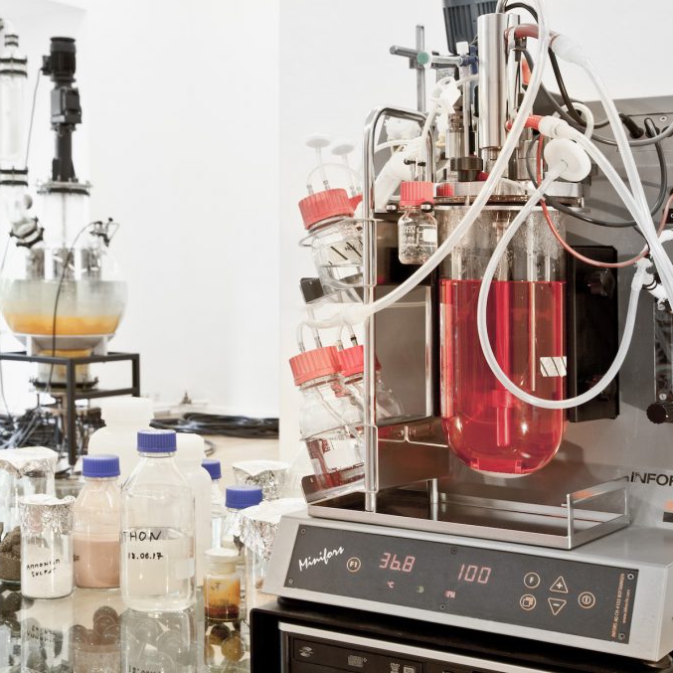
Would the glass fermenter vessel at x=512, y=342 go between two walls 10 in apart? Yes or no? yes
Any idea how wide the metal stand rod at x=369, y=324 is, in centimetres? 1.2 cm
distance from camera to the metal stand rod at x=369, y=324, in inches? 66.3 in
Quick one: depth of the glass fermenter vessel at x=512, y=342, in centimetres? 171.0 cm
